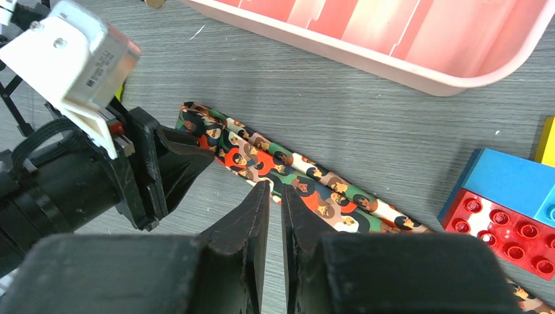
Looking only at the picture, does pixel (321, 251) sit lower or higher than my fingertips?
lower
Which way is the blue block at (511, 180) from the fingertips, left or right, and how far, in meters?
0.151 meters to the right
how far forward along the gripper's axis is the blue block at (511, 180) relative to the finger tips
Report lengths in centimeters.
2.1 centimeters
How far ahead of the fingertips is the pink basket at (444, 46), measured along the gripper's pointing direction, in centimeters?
13.4 centimeters
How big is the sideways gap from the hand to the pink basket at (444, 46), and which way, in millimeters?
137 millimeters to the right
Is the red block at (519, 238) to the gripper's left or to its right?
right
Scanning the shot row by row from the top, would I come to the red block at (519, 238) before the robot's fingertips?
no
